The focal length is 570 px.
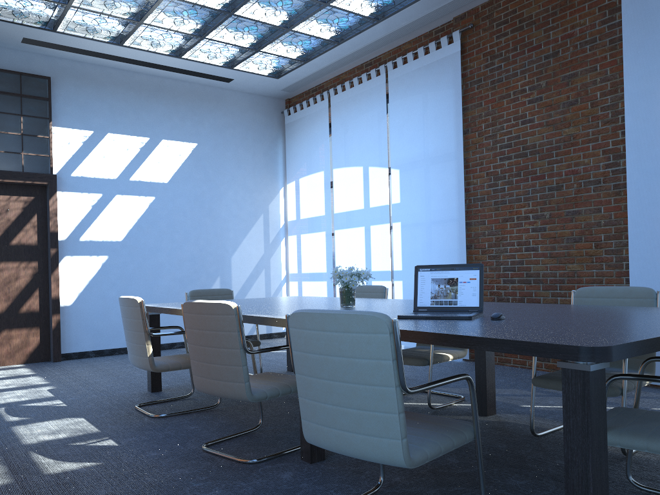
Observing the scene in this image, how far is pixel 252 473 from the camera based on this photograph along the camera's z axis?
3056 mm

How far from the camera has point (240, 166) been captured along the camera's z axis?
9.12 metres

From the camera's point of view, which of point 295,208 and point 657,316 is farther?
point 295,208

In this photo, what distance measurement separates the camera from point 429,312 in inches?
122

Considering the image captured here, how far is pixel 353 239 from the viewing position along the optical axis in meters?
8.12

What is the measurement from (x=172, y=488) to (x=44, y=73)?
656 cm

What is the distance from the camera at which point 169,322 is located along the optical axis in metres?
8.37

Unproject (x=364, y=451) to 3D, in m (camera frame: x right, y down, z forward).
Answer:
(0.13, 0.67, 2.11)

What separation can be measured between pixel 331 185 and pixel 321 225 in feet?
3.05

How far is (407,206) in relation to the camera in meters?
7.24

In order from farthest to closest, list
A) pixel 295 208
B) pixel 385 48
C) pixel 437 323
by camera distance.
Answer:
pixel 295 208 > pixel 385 48 > pixel 437 323

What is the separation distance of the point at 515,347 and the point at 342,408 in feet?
2.20

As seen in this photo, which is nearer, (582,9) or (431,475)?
(431,475)

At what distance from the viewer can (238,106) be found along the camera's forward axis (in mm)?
9115

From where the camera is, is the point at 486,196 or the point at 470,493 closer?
the point at 470,493

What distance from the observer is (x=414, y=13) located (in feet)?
21.5

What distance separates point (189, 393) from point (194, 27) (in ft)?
14.2

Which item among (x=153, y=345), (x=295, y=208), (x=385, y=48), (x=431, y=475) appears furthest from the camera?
(x=295, y=208)

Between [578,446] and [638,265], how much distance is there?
3633 millimetres

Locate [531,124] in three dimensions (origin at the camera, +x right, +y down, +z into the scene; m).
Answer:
(2.07, -1.50, 5.87)

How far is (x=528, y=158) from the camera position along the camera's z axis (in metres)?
5.90

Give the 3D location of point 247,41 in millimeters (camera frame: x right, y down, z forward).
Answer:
(-1041, -2896, 7231)

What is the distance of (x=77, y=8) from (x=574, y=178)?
551 centimetres
